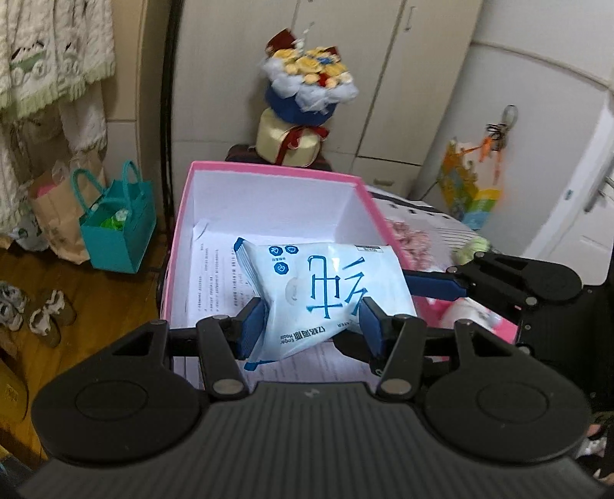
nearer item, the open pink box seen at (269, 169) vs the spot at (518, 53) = open pink box seen at (269, 169)
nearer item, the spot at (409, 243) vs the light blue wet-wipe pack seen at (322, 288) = light blue wet-wipe pack seen at (322, 288)
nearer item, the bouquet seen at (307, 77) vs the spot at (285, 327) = spot at (285, 327)
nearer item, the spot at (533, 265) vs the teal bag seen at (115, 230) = spot at (533, 265)
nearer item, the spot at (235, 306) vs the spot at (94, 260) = spot at (235, 306)
